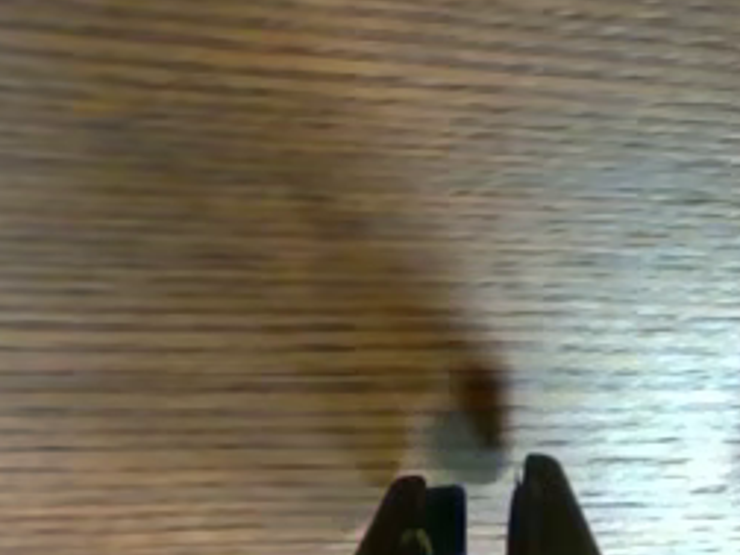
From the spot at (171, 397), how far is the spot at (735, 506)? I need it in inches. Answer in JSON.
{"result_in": 2.6}

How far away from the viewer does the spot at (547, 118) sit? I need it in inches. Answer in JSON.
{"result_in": 3.3}

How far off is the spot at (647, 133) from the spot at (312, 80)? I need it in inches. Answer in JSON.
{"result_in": 1.2}

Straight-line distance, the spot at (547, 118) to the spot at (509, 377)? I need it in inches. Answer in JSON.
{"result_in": 1.1}

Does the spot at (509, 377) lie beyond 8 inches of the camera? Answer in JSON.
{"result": false}

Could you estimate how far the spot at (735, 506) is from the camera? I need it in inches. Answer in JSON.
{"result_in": 4.4}

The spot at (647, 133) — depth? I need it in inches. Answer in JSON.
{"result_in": 3.4}

